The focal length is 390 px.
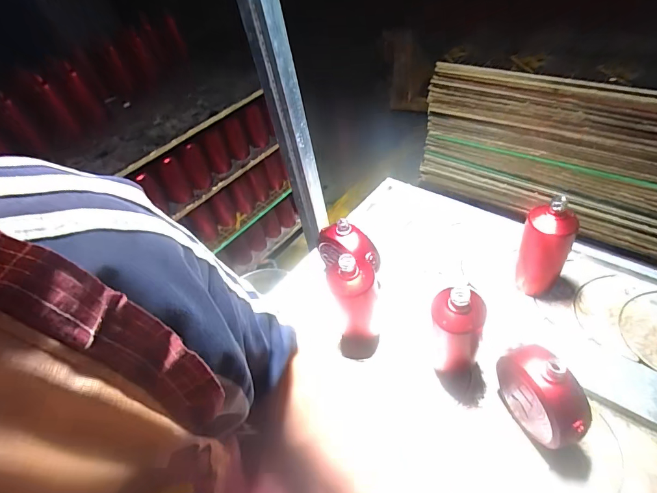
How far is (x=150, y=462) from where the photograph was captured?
0.585 ft

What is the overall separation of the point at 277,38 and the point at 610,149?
1.277 m

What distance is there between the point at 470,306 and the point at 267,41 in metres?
0.500

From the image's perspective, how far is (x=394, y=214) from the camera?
959mm

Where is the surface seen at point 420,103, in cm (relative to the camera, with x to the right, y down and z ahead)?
(57.5, -88.4, 233.5)

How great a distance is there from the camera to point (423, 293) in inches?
30.35

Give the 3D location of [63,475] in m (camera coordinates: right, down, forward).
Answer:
(-0.096, 0.084, 0.151)

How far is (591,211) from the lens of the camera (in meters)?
1.444

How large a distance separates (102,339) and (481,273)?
2.400 ft

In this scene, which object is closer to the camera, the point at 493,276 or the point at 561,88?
the point at 493,276

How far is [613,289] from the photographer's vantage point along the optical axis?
2.256 feet

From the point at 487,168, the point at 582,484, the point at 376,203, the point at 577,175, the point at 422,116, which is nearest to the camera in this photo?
the point at 582,484

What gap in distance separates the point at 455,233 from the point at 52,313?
2.713 feet

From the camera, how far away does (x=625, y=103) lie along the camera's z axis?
1.164 meters

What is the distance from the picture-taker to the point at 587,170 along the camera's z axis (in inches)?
54.03

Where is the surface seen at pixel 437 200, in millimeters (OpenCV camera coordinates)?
(271, -113, 928)

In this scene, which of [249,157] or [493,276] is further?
[249,157]

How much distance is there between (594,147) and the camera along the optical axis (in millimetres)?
1312

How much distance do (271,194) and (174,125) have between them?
0.504 metres

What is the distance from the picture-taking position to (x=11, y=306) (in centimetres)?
14.2

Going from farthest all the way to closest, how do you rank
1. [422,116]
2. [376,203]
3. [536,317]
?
[422,116]
[376,203]
[536,317]

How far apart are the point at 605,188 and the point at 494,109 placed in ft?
1.700
